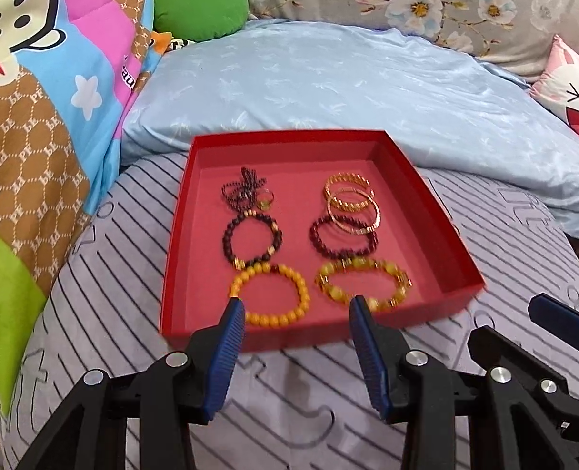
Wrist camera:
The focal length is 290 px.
depth reading for the grey striped cushion at <296, 432>:
169 mm
the shallow red cardboard tray at <434, 213> distance to camera:
260 mm
pixel <86, 175> camera range:
295 mm
camera-to-pale blue quilt at <342, 84> distance:
482 mm
